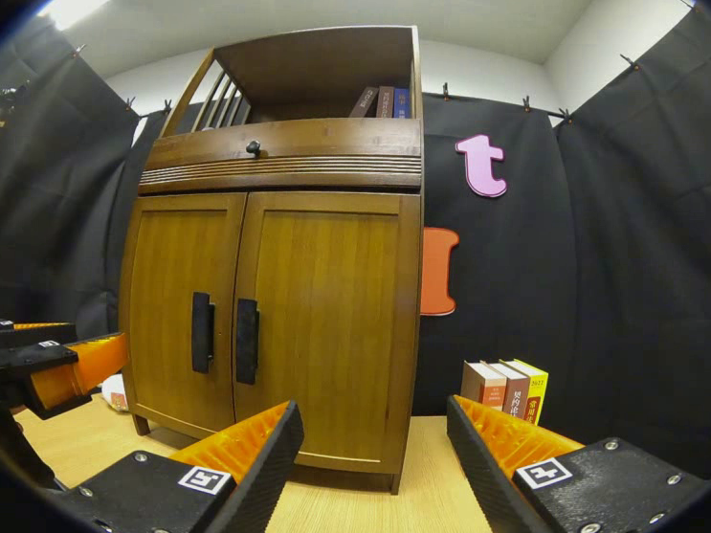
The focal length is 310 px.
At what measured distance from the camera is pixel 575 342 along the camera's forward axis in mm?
910

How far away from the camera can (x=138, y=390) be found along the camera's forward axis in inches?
18.48

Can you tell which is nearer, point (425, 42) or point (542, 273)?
point (542, 273)

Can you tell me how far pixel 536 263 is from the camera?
0.981 meters

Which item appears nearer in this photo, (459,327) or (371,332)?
(371,332)

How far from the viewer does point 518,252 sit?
3.269ft

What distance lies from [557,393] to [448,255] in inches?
29.54

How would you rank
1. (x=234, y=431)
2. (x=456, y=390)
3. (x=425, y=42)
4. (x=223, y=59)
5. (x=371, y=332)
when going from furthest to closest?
(x=425, y=42)
(x=456, y=390)
(x=223, y=59)
(x=371, y=332)
(x=234, y=431)

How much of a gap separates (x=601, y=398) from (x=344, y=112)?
1.508 m

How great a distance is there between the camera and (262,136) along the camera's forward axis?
0.515 meters

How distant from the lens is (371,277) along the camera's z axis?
452 millimetres

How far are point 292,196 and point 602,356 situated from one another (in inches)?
45.47

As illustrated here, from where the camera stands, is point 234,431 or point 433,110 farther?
point 433,110

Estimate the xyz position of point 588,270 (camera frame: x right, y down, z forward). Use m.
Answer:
(0.890, 0.024, 0.924)

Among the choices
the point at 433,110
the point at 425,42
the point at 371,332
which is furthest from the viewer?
the point at 425,42

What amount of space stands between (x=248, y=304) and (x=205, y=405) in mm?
251

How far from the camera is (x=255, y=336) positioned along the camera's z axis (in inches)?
17.23

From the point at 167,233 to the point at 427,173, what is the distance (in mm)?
921

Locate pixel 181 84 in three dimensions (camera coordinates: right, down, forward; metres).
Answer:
(-1.218, -1.390, 1.484)

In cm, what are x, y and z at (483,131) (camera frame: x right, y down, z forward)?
(54.8, -65.9, 111.9)

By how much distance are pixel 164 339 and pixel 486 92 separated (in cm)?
175.9

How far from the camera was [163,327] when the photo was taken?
48.0cm

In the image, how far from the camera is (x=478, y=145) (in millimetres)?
1090
